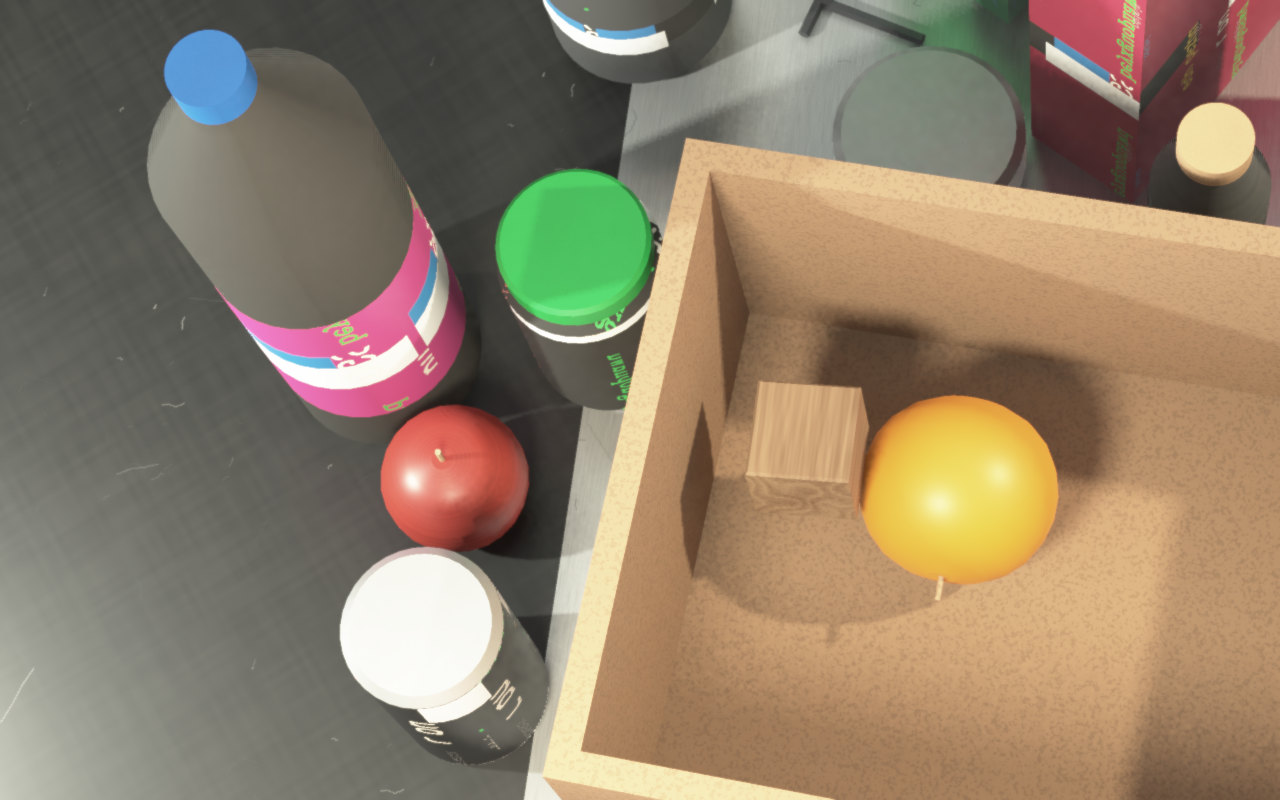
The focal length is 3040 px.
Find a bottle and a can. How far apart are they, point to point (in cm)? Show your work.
Bottle: pixel (311, 234), depth ≈ 113.9 cm
Can: pixel (444, 655), depth ≈ 119.9 cm
Offset in the image plane ≈ 16.9 cm
Depth offset = 119.9 - 113.9 = 6.0 cm
Distance = √(offset in the image plane² + depth offset²) = √(16.9² + 6.0²) = 17.9 cm
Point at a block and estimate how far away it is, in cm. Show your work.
Location: (807, 449)
Edge pixels: (801, 515), (812, 384)
Size in pixels = √((812 - 801)² + (515 - 384)²) = 131 px
Physical size ≈ 5.6 cm
Depth = focal length · physical size / size in pixels = 3040 · 5.6 / 131 = 130.0 cm
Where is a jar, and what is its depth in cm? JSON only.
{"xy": [580, 280], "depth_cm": 123.8}
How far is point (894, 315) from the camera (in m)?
1.315
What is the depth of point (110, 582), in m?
1.358
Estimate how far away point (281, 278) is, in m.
1.161
